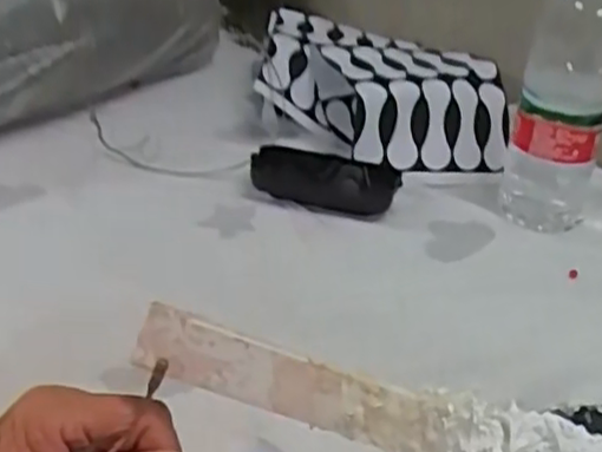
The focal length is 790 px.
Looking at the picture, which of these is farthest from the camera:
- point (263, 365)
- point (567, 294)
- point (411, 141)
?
point (411, 141)

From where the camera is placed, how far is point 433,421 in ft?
1.00

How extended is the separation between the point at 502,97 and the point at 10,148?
40.3 centimetres

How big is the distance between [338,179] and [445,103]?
0.13m

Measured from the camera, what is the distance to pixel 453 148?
644 millimetres

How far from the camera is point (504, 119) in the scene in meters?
0.68

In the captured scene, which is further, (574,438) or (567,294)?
(567,294)

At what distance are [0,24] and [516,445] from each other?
1.473ft

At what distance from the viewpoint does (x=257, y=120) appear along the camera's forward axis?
72.1cm

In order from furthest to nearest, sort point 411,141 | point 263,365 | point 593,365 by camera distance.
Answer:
1. point 411,141
2. point 593,365
3. point 263,365

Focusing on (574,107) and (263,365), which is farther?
(574,107)

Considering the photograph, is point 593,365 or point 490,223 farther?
point 490,223

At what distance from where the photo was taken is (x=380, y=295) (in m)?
0.51

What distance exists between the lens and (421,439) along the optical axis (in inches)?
12.17

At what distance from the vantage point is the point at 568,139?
556 mm

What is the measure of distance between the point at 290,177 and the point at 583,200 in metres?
0.23

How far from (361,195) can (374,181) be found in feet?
0.06

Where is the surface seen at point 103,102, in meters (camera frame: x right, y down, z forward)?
(-0.169, -0.106, 0.690)

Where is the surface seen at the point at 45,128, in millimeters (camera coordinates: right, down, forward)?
(-197, -76, 625)

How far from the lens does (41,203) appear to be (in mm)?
563

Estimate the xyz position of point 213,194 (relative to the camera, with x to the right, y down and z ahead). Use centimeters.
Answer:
(-6.5, -2.4, 59.7)

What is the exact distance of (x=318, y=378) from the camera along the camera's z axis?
304mm

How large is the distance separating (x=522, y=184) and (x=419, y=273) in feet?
0.51
